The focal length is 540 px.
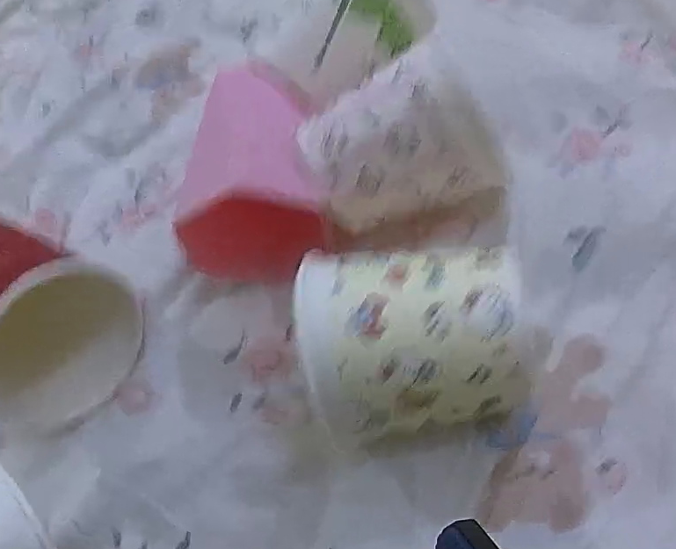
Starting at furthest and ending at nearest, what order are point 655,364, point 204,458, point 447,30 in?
point 447,30, point 204,458, point 655,364

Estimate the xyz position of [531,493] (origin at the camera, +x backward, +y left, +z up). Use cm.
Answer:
(-17.3, -7.2, -7.2)

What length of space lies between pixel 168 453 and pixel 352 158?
0.152m

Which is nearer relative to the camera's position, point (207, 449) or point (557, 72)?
point (207, 449)

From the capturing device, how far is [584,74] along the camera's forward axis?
24.5 cm

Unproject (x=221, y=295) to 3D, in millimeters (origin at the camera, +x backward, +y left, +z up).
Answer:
(-257, 56, -10)

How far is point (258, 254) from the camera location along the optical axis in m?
0.228

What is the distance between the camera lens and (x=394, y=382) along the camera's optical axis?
6.26 inches

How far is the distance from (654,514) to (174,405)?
21.1cm

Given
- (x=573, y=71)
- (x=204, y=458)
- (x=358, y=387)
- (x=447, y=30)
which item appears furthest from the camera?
(x=447, y=30)

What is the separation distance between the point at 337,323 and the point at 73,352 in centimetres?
15.7

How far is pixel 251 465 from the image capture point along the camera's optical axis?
21.4 cm

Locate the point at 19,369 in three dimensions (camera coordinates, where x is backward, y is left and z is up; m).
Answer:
(-0.214, 0.144, -0.040)

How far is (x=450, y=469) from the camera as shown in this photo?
0.189 meters

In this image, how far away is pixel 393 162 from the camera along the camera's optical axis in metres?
0.200

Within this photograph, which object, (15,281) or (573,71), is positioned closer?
(15,281)

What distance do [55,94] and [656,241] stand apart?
422 mm

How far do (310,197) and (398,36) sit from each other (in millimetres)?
106

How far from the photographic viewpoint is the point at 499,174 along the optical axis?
0.655ft

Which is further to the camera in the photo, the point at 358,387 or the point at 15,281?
the point at 15,281

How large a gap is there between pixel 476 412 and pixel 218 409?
0.118 metres

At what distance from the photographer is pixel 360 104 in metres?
0.203

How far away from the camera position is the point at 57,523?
0.217 meters
